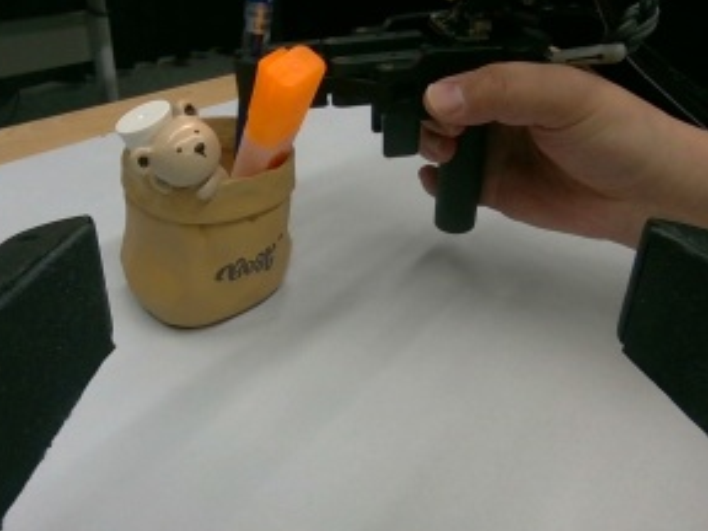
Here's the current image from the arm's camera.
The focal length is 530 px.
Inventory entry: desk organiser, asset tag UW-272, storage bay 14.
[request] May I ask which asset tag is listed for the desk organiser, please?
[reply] UW-272
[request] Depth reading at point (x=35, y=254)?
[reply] around 7.1 cm
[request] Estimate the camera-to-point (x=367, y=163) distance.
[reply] around 42.4 cm
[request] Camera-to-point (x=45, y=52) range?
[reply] around 153.3 cm
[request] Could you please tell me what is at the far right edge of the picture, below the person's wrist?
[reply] It is a dark jaw that appears to belong to the gripper carrying the camera.
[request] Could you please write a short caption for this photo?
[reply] A hand holds a black device by its grip beside a bear-decorated holder on a white surface.
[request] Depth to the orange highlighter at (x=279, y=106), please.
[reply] around 19.8 cm
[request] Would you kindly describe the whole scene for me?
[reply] A tan, sack-shaped holder with a small bear figure on its rim stands on a white surface, with an orange-capped pen and a dark pen inside it. To its right, a hand reaches in from the side and grips a black mechanical device. Two dark gripper jaws frame the left and right edges of the view.
